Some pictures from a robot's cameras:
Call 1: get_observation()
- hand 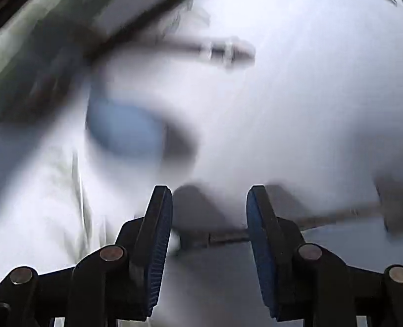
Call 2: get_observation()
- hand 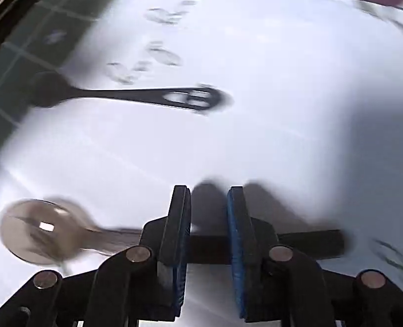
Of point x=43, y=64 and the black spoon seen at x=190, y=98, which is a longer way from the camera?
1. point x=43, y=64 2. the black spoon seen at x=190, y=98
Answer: 1. point x=43, y=64
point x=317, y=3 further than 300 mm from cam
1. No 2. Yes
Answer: 1. No
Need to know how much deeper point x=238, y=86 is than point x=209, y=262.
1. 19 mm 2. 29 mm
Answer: 2. 29 mm
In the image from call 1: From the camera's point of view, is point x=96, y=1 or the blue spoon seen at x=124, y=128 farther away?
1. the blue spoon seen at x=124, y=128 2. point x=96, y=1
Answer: 2. point x=96, y=1
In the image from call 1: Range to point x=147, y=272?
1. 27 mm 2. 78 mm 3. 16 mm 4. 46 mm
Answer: 2. 78 mm
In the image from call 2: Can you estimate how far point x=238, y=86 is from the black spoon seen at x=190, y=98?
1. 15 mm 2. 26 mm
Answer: 2. 26 mm
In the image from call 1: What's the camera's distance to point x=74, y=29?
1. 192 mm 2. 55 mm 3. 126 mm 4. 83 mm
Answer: 1. 192 mm
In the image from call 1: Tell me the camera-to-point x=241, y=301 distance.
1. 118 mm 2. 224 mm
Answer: 1. 118 mm
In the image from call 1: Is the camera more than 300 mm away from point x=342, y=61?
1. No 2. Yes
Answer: 1. No
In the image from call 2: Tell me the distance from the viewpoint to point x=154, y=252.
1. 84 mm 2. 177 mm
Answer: 1. 84 mm
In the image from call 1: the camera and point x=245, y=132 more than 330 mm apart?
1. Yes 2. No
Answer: 2. No
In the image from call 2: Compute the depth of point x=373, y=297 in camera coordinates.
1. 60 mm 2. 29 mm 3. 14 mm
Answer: 1. 60 mm
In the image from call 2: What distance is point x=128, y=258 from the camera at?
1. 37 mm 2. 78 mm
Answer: 2. 78 mm
